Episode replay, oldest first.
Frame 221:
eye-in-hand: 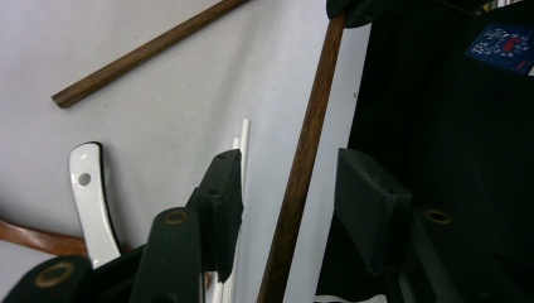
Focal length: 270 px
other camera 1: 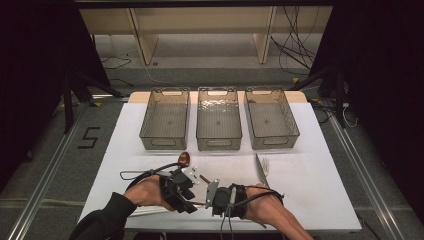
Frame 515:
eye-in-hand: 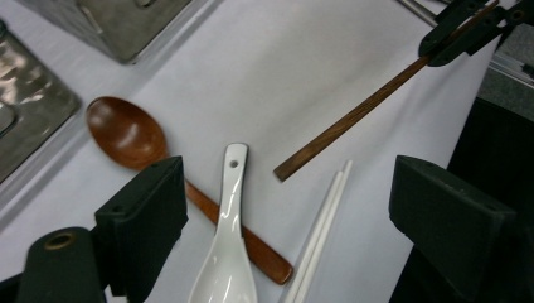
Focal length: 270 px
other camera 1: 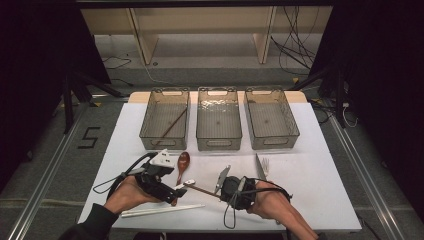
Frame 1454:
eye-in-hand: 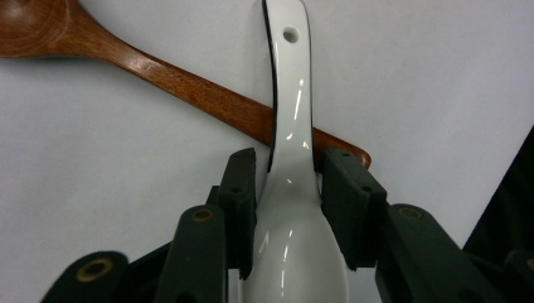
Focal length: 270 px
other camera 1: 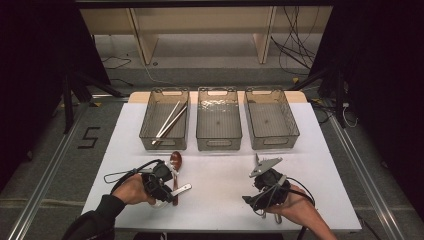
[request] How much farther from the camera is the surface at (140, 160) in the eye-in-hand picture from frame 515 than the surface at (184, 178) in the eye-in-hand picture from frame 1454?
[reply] 8.5 centimeters.
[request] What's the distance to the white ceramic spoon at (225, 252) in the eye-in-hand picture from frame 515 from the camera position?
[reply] Around 17.5 centimeters.
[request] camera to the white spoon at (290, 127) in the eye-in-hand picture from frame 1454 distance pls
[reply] Around 9.1 centimeters.
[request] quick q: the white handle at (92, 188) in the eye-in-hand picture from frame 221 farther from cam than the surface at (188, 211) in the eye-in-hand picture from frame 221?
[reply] Yes.
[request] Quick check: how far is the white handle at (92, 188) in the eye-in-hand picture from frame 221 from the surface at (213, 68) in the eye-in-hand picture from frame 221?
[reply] Around 9.1 centimeters.
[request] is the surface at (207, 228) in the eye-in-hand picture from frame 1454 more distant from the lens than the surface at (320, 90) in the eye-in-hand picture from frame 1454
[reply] No.
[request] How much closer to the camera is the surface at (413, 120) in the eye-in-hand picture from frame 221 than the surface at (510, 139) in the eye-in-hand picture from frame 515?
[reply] 3.8 centimeters.
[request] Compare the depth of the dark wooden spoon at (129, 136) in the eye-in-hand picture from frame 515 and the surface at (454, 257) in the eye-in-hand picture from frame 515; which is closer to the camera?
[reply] The surface at (454, 257) in the eye-in-hand picture from frame 515.
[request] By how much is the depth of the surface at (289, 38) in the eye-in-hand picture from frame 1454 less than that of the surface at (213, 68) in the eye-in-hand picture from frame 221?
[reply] 5.8 centimeters.
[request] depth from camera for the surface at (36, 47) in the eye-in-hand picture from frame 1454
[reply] Around 9.3 centimeters.
